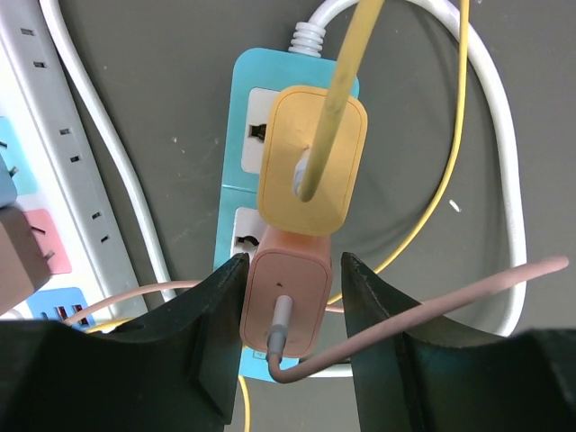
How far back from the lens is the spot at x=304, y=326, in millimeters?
Approximately 119 mm.
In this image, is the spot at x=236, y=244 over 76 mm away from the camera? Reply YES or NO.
YES
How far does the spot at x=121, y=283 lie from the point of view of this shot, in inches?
Somewhere near 7.4 in.
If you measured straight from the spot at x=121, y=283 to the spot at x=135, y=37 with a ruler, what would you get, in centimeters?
12.3 cm or so.
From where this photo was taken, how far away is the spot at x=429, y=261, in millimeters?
Around 187 mm.
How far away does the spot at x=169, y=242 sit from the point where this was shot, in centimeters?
It's roughly 19.6 cm from the lens.
